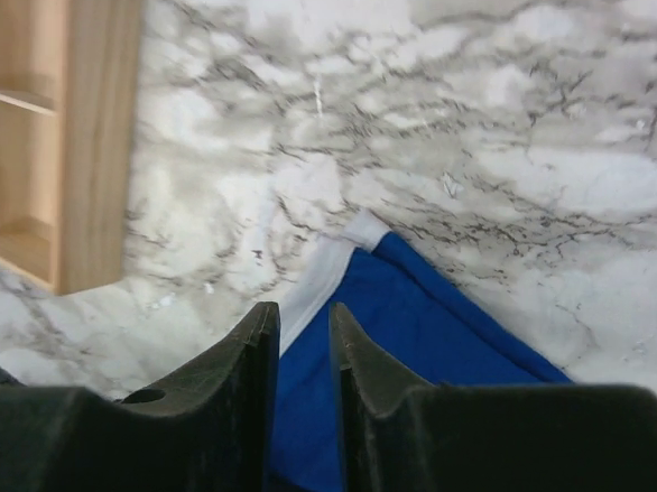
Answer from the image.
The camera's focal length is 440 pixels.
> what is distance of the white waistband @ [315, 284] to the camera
23.7 cm
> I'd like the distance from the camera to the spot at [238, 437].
8.7 cm
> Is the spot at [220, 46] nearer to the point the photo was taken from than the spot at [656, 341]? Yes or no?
no
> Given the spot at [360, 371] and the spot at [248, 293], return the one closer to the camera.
the spot at [360, 371]
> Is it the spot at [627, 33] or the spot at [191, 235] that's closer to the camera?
the spot at [627, 33]
